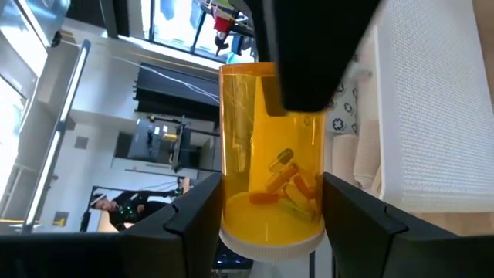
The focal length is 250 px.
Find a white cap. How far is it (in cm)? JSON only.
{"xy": [272, 251], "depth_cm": 8.6}
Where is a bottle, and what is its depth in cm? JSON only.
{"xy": [269, 154], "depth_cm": 8.4}
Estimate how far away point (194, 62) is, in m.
4.937
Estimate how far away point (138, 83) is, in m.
4.538
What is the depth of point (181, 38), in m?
4.859
